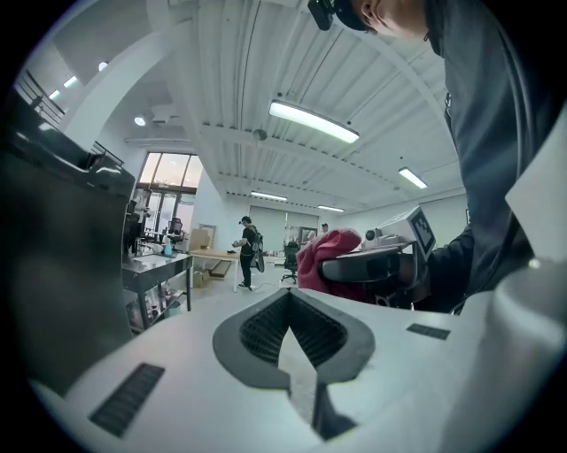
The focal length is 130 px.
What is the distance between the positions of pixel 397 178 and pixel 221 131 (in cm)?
415.2

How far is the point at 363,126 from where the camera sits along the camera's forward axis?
5.302ft

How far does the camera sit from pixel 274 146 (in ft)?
7.084

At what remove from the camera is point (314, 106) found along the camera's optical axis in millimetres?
1449

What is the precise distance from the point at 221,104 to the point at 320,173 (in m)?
2.640

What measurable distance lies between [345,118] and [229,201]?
5.153 meters

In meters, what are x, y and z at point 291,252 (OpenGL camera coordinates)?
(0.121, -0.909, -3.952)

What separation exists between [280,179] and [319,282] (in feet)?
12.962

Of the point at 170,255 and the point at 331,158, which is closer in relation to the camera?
the point at 170,255

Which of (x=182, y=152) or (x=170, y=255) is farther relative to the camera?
(x=182, y=152)

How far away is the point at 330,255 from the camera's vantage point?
0.447 ft

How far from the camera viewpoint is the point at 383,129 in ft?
5.152

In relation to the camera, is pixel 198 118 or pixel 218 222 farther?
pixel 218 222

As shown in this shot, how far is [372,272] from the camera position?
0.419ft

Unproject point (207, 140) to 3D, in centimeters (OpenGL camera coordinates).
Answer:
(-149.6, 155.7, -207.2)

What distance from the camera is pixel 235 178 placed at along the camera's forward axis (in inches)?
152.01

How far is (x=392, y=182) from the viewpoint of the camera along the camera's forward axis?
10.268ft
